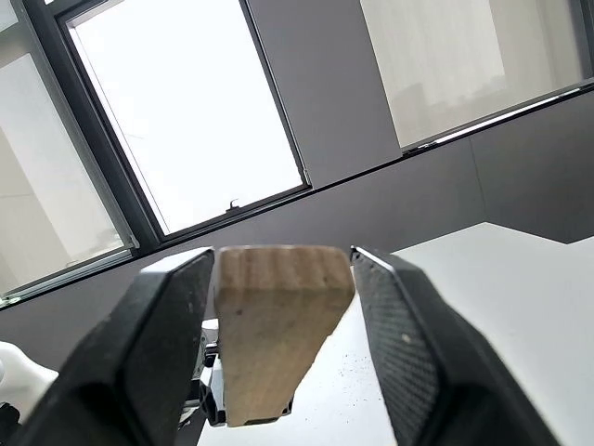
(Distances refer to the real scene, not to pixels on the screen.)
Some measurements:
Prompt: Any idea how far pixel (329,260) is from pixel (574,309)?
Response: 53.9 centimeters.

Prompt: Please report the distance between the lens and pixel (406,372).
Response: 6.4 centimeters.

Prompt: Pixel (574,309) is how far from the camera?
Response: 42.3 centimeters.

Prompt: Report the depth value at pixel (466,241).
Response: 76.9 centimeters.

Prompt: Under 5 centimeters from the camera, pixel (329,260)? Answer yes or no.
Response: No.

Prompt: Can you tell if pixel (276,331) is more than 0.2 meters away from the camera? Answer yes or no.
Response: No.

